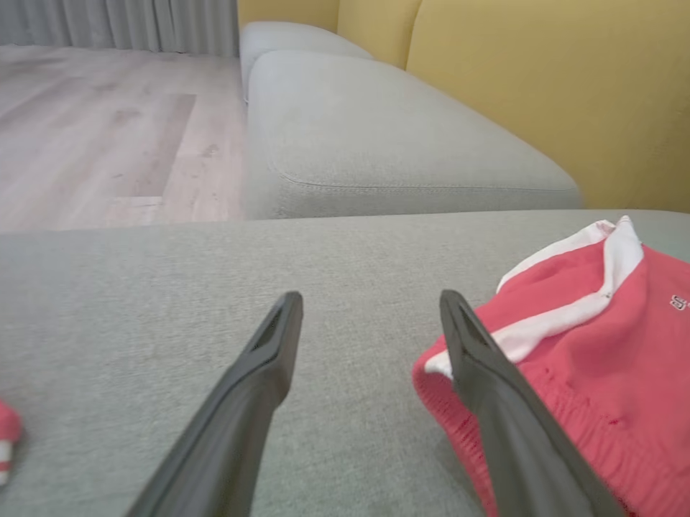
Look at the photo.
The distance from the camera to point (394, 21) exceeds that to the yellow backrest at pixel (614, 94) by 89.2cm.
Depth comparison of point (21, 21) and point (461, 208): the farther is point (21, 21).
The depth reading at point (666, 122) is 52.4cm.
